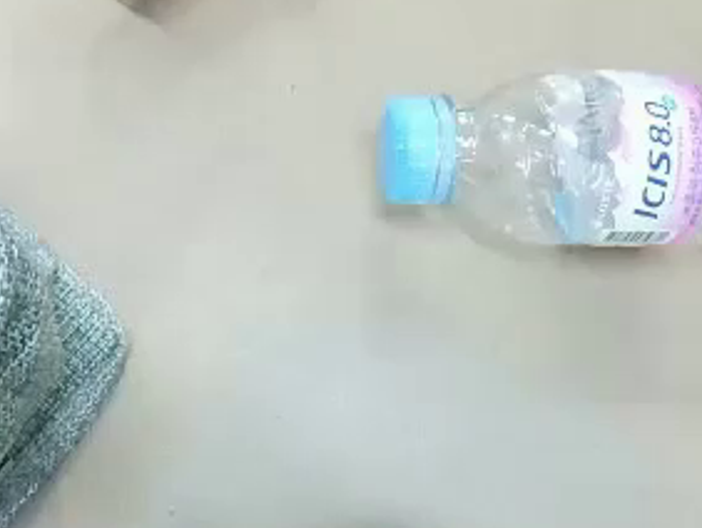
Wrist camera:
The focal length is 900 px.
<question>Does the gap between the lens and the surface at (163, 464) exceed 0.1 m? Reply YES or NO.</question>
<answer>YES.</answer>
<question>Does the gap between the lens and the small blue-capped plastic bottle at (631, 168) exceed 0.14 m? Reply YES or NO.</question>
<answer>YES.</answer>
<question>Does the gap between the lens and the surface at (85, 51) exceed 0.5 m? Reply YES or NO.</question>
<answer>NO.</answer>
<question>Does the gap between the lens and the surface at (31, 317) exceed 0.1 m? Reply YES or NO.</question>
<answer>YES.</answer>
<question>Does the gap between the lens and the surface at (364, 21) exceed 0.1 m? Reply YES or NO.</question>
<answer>YES.</answer>
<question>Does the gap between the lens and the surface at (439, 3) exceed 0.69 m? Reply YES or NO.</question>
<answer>NO.</answer>
